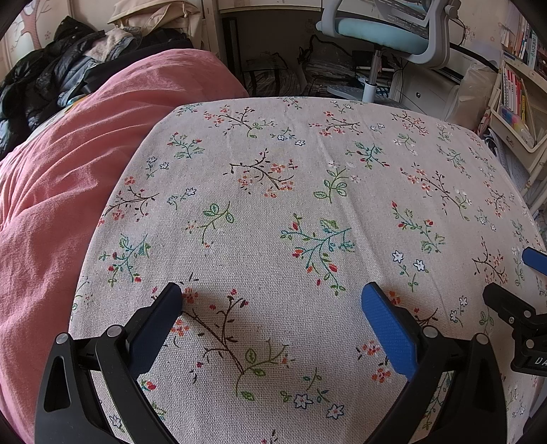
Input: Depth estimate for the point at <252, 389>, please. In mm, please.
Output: It's about 80 millimeters away.
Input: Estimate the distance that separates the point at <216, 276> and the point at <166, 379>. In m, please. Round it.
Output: Roughly 0.06 meters in a straight line.
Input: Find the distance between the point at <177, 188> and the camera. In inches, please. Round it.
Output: Somewhere near 6 inches.
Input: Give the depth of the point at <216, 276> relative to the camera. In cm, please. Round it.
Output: Around 11 centimeters.
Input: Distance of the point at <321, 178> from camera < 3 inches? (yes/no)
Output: no
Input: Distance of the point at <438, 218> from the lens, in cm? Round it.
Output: Roughly 14 centimeters from the viewpoint.
